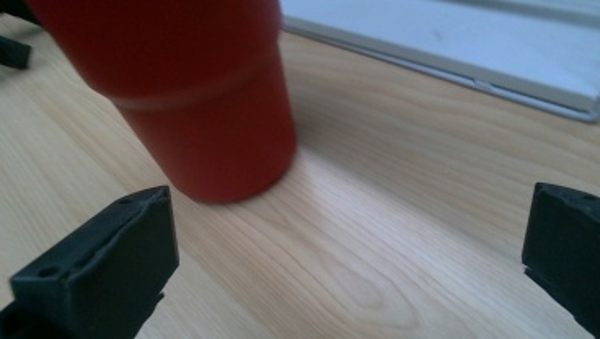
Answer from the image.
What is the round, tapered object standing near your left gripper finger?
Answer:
A red cup
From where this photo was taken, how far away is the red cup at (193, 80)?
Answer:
That's 12.4 centimeters.
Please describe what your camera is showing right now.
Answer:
A red cup stands on a light wood-grain surface between dark gripper fingers, with a flat white object with a grey edge behind it.
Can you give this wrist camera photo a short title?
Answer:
Red Cup on a Wooden Table
